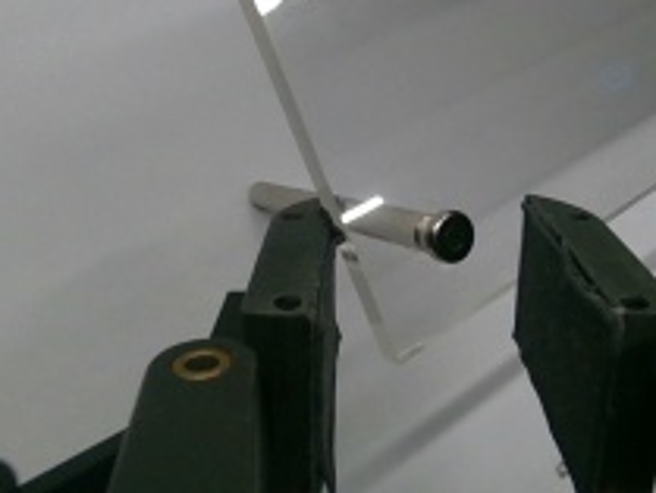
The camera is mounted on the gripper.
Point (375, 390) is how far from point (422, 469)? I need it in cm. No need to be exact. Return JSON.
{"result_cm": 2}

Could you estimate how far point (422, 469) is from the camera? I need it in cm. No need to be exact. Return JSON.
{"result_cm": 15}

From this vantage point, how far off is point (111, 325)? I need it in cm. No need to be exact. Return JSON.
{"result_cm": 14}

